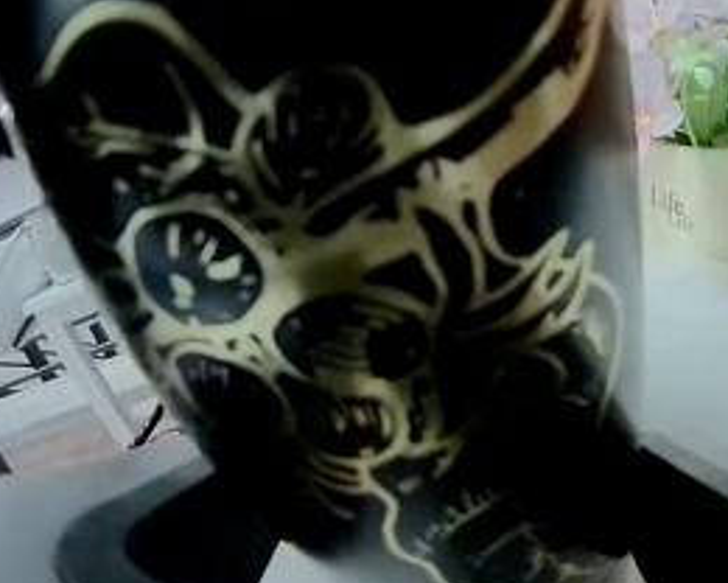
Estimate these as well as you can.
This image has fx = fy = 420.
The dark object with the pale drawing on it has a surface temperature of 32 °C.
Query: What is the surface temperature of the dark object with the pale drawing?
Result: 32 °C
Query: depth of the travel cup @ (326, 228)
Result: ~2.1in.
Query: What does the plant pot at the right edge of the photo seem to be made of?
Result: It looks like smooth ceramic or plastic, though the blur makes it hard to be sure.
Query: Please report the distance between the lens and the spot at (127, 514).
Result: ~2.8in.
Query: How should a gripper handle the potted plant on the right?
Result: Hold it gently by the pot and keep it upright, avoiding the leaves and flowers.
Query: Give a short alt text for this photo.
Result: Blurry close-up of a dark object with pale line artwork
